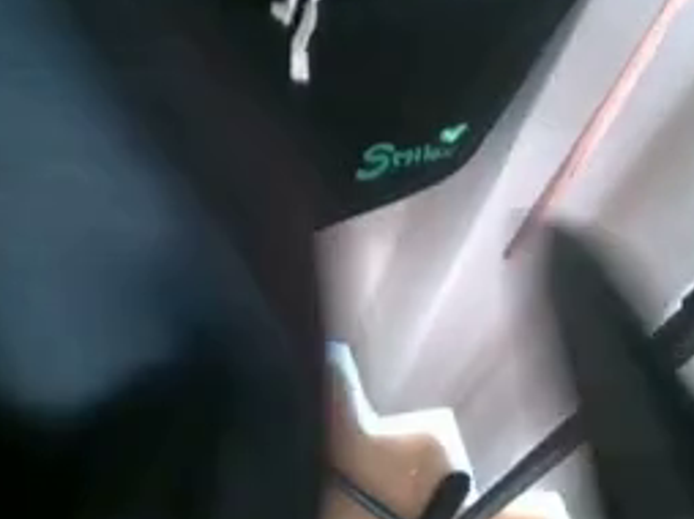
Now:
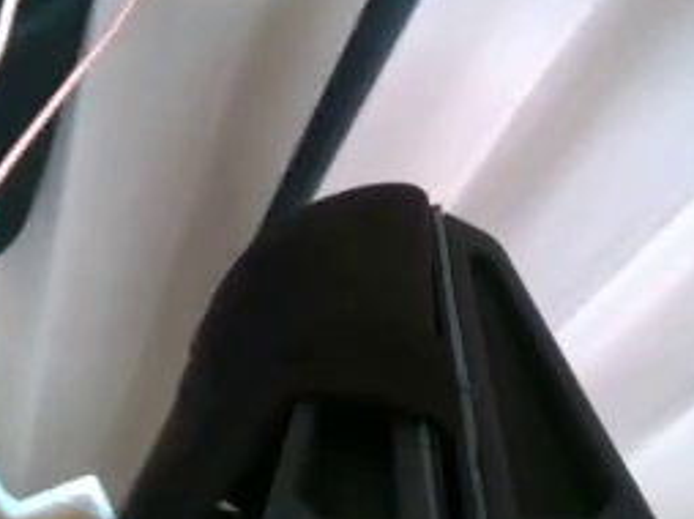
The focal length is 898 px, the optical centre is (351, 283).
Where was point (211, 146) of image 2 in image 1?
[691, 95]
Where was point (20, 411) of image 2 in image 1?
[410, 332]
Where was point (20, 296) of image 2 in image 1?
[443, 221]
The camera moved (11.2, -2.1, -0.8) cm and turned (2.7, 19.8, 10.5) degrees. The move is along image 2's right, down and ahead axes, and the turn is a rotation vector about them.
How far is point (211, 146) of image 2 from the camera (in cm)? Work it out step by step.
Same point in image 1: (691, 95)
Lens distortion: small
With the camera's turn undone = (691, 95) rotated by (-2.7, -19.8, -10.5) degrees = (333, 121)
Disparity in x = 333 - 211 = 122 px
Pixels from centre = 333 - 351 = -18 px
Depth = (focal length * move right - pixels from centre * move ahead) / disparity = (898 * 11.2 - (-18) * (-0.8)) / 122 = (10057.6 - 14.4) / 122 = 10043.2 / 122 = 82.3 cm
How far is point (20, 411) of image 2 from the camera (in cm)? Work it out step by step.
Same point in image 1: (410, 332)
Lens distortion: small
With the camera's turn undone = (410, 332) rotated by (-2.7, -19.8, -10.5) degrees = (107, 395)
Disparity in x = 107 - 20 = 87 px
Pixels from centre = 107 - 351 = -244 px
Depth = (focal length * move right - pixels from centre * move ahead) / disparity = (898 * 11.2 - (-244) * (-0.8)) / 87 = (10057.6 - 195.2) / 87 = 9862.4 / 87 = 113.4 cm
